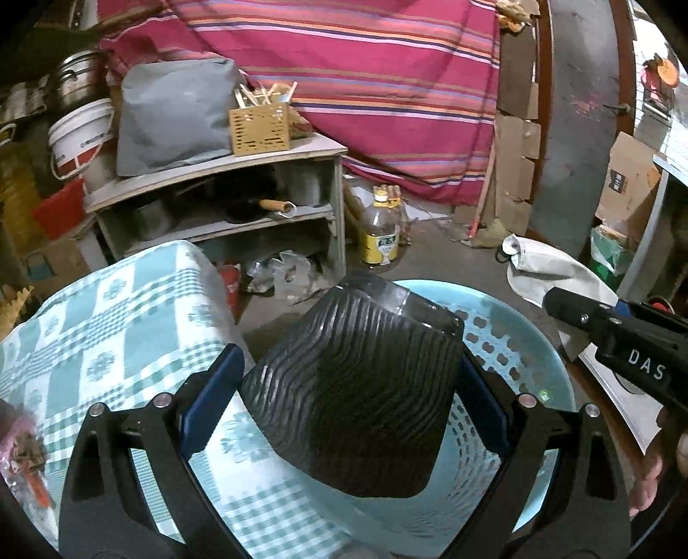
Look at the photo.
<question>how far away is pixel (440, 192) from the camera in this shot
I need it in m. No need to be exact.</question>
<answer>About 1.26 m</answer>
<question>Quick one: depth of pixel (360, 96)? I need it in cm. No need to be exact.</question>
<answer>About 85 cm</answer>
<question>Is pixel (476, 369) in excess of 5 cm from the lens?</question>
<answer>Yes</answer>
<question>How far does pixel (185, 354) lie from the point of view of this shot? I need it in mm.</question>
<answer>About 213 mm</answer>
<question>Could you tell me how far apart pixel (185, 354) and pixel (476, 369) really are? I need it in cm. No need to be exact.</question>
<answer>About 24 cm</answer>
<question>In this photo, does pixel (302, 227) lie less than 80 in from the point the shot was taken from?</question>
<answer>Yes</answer>
